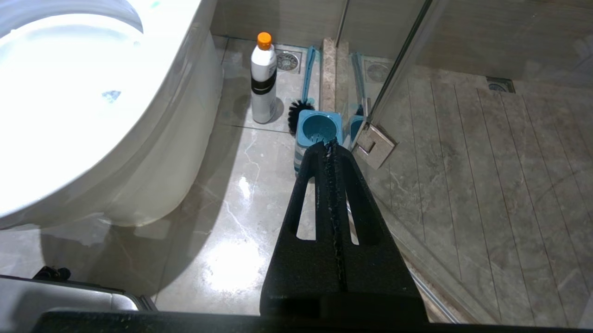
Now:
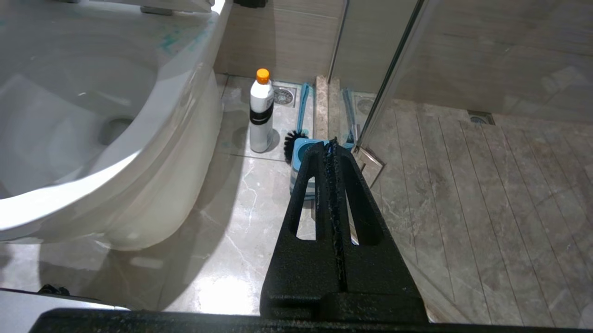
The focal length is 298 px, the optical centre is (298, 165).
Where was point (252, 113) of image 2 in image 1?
[253, 81]
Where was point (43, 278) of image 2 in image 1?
[46, 254]
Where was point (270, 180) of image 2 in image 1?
[273, 153]
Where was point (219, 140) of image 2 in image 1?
[219, 110]
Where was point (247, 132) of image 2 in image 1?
[249, 101]
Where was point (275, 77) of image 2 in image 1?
[279, 40]
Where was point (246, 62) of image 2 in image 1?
[247, 23]
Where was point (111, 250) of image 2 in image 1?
[112, 226]
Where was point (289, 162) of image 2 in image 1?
[293, 134]
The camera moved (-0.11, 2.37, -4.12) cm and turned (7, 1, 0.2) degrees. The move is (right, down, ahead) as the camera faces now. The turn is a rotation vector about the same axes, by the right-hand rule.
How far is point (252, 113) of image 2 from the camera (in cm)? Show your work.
Match in image 1: (253, 81)
Lens distortion: small
Without the rotation = (253, 81) rotated by (-7, -1, -0.2) degrees = (249, 119)
Disparity in y = 119 − 113 = 6 px, too small to triangulate
Depth ≈ 79.5 cm
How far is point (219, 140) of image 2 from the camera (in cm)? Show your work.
Match in image 1: (219, 110)
Lens distortion: small
Without the rotation = (219, 110) rotated by (-7, -1, -0.2) degrees = (214, 147)
Disparity in y = 147 − 140 = 7 px, too small to triangulate
Depth ≈ 91.8 cm
